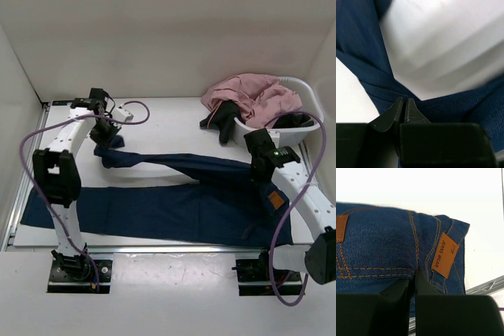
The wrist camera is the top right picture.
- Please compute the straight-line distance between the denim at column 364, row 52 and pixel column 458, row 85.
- 17.2 centimetres
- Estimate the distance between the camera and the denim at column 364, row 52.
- 21.1 centimetres
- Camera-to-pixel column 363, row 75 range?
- 22.1 centimetres
